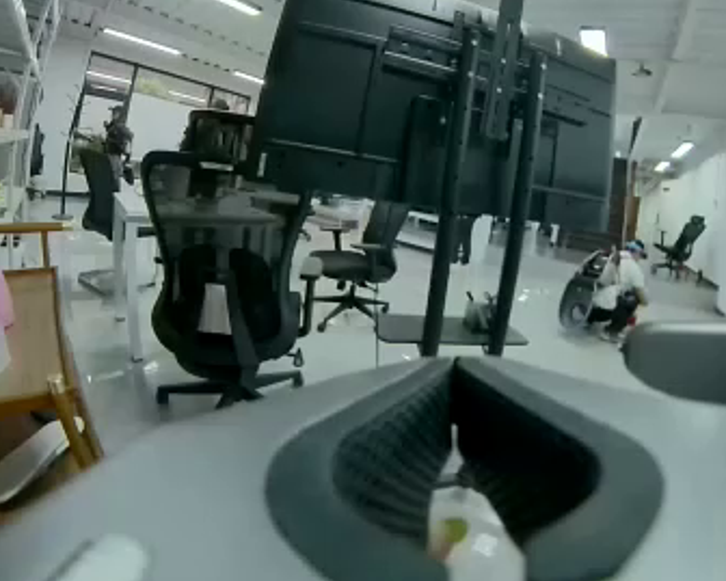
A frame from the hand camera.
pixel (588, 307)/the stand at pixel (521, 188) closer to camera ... The stand at pixel (521, 188).
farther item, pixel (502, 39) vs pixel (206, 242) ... Pixel (206, 242).
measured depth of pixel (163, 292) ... 103.4 centimetres.
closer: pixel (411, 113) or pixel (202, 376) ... Pixel (411, 113).
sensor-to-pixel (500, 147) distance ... 80.4 centimetres.
